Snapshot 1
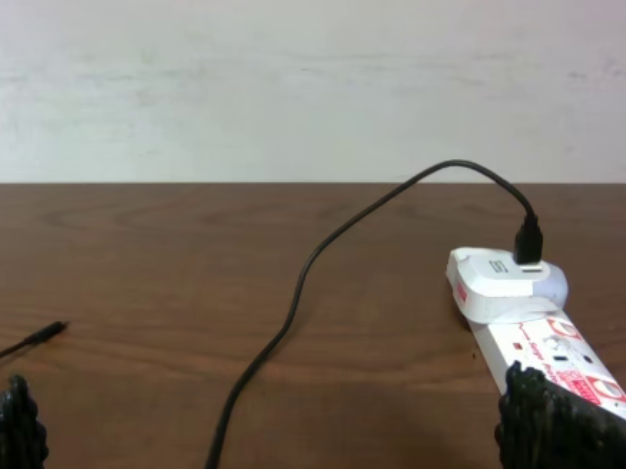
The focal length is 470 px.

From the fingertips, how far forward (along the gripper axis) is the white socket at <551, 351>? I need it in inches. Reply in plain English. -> Measured along the approach axis, the fingertips are short of the white socket at <551, 351> by 7 inches.
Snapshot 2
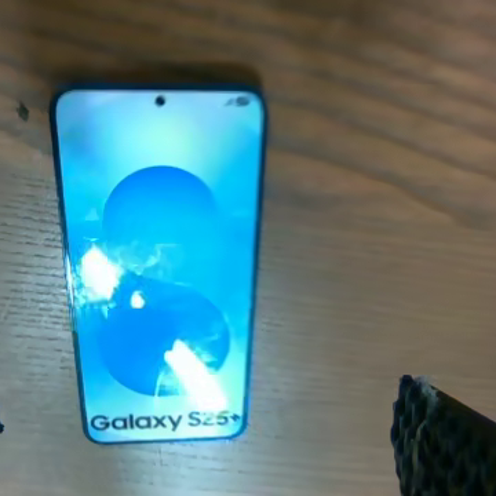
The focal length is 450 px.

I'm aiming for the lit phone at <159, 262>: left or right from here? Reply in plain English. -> Measured against the claw, the lit phone at <159, 262> lies left.
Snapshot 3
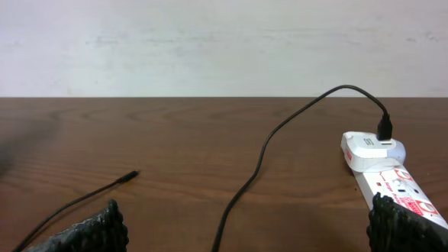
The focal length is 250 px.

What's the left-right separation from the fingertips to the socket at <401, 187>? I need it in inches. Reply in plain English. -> The side-to-side move that centers the gripper on the socket at <401, 187> is 8 inches to the right.
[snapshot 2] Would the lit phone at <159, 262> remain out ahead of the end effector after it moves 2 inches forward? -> yes
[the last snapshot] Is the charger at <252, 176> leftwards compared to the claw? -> no
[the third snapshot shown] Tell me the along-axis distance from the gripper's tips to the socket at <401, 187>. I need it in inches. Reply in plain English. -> The approach depth from the fingertips to the socket at <401, 187> is about 7 inches.
